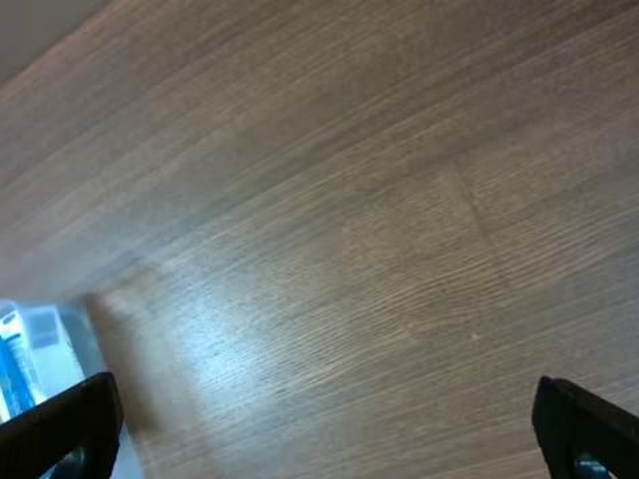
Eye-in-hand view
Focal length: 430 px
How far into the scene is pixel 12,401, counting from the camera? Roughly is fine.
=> Roughly 0.31 m from the viewpoint.
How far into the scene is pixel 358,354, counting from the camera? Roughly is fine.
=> Roughly 0.31 m from the viewpoint.
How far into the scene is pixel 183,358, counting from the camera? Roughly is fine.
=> Roughly 0.36 m from the viewpoint.
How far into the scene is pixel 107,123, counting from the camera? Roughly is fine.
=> Roughly 0.40 m from the viewpoint.
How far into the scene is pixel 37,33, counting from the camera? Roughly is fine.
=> Roughly 0.40 m from the viewpoint.
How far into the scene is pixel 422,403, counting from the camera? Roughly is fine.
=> Roughly 0.30 m from the viewpoint.
